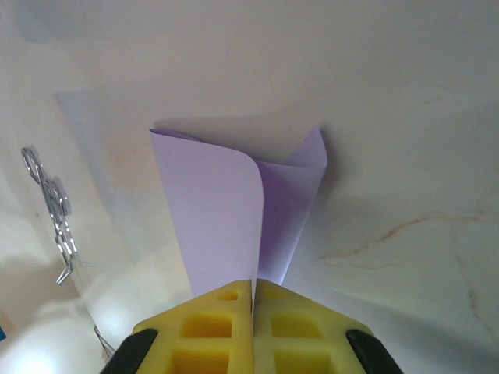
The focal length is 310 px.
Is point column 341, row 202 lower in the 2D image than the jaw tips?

No.

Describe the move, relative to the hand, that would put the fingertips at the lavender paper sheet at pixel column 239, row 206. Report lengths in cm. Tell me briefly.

0.4 cm left, 1.9 cm up and 2.3 cm forward in the hand's frame.

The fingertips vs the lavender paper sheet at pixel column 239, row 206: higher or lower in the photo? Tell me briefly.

In the photo, the fingertips appear lower than the lavender paper sheet at pixel column 239, row 206.

